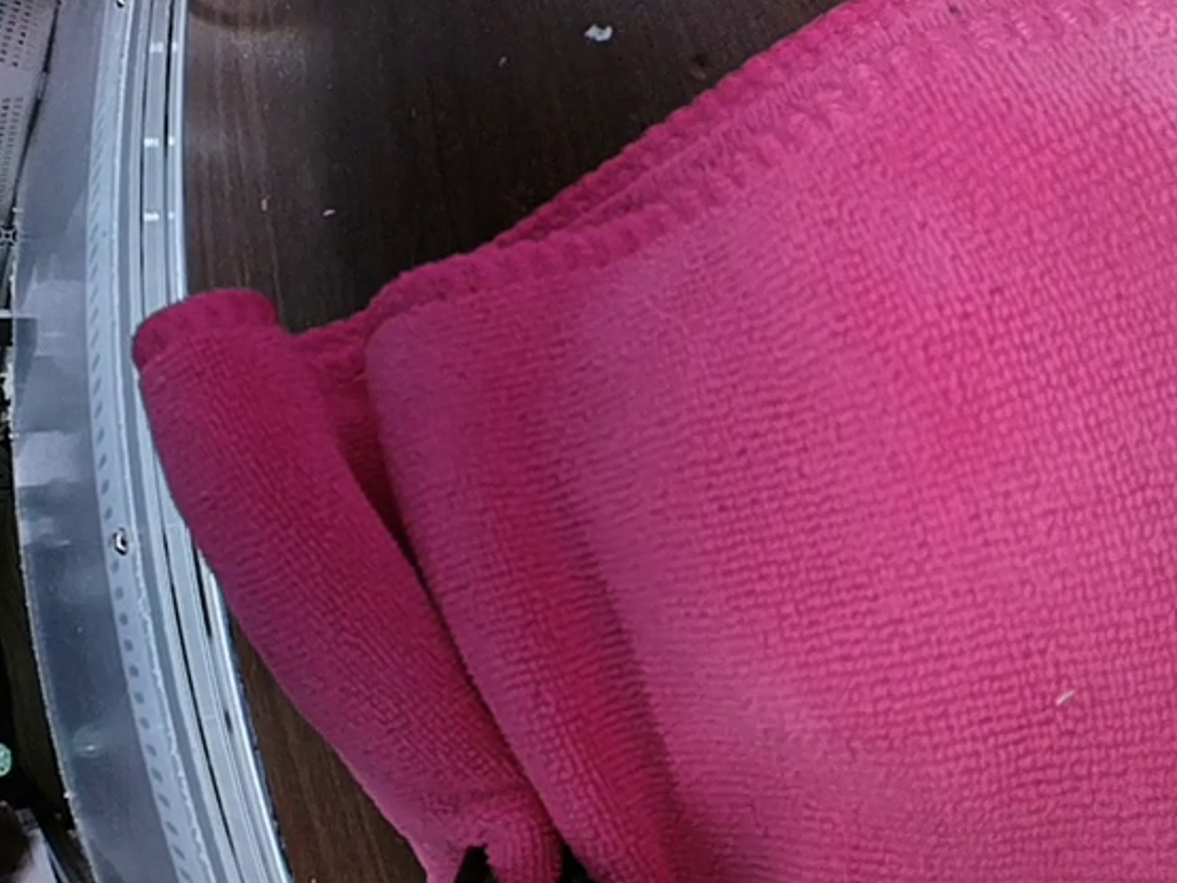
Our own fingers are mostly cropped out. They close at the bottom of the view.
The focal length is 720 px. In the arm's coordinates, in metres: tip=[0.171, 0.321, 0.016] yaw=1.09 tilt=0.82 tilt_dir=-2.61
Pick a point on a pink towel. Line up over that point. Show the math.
Pink towel: pixel (770, 472)
Going straight down, the gripper lands at: (535, 863)
Offset right in the picture ~ 0.035 m
Offset up in the picture ~ 0.056 m
Picture right, in the arm's axes = (cos(yaw), sin(yaw)) = (cos(1.09), sin(1.09)) = (0.462, 0.887)
Picture up, in the arm's axes = (-sin(yaw), cos(yaw)) = (-0.887, 0.462)
Move = offset right * picture right + offset up * picture up = 0.035 * (0.462, 0.887) + 0.056 * (-0.887, 0.462) = (-0.034, 0.057) m
Target = tip + move = (0.171, 0.321) + (-0.034, 0.057) = (0.137, 0.378) m
Distance to move = sqrt((-0.034)**2 + 0.057**2) = 0.066 m
Lined up to begin with (within 0.02 m)? 0.066 >= 0.02, so no
